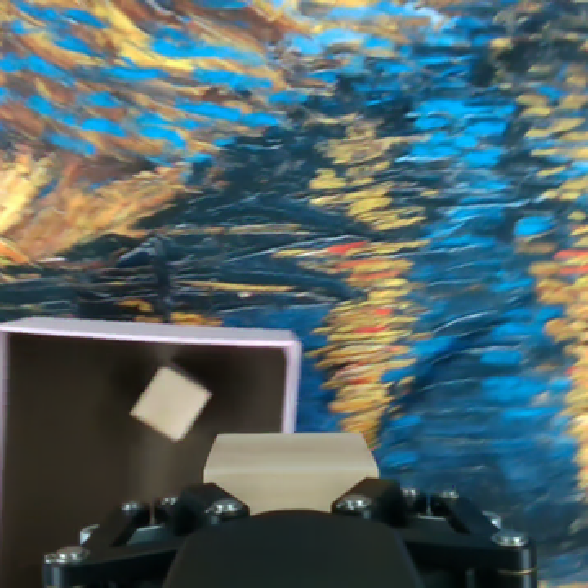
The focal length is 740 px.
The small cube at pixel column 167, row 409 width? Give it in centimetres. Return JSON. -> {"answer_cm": 3.2}
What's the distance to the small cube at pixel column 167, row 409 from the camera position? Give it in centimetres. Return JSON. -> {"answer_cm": 39.9}
